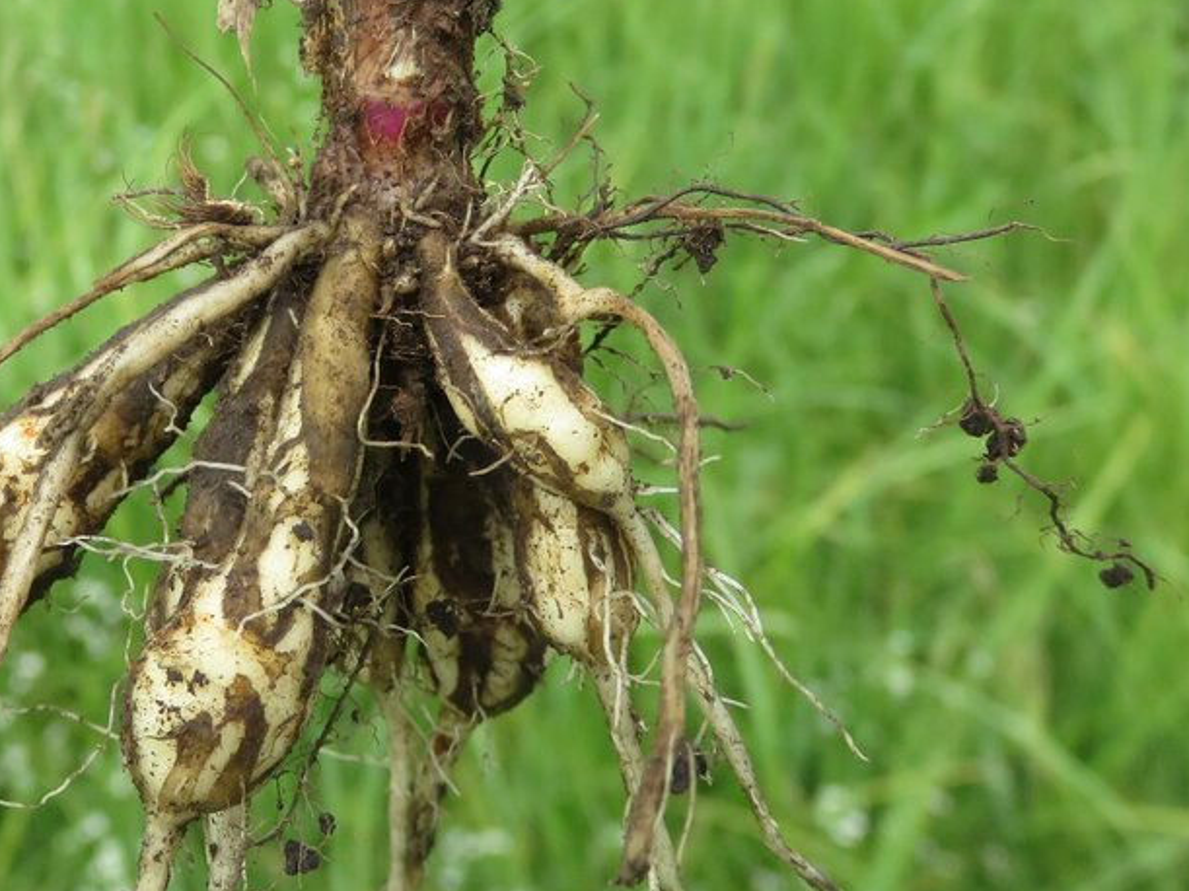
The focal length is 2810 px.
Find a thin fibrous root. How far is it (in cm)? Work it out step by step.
Location: (691, 535)
Endpoints: (617, 292), (637, 880)
Apparent size = √((637 − 617)² + (880 − 292)²) = 588 px
True size ≈ 4.2 cm
Distance from the camera = focal length × true size / apparent size = 2810 × 4.2 / 588 = 20.1 cm
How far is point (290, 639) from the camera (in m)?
0.208
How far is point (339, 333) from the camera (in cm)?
21.3
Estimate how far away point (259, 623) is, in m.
0.207
